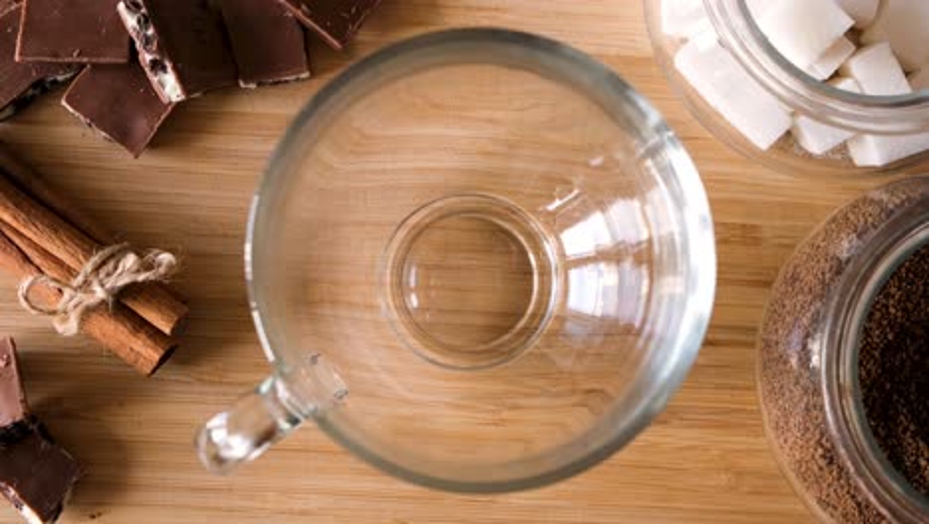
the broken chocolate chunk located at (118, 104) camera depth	0.402 meters
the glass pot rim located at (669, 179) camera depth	0.382 meters
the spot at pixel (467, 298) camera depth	0.415 meters
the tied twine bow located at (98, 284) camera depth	0.397 meters
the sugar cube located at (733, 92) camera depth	0.395 meters
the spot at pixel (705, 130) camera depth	0.416 meters
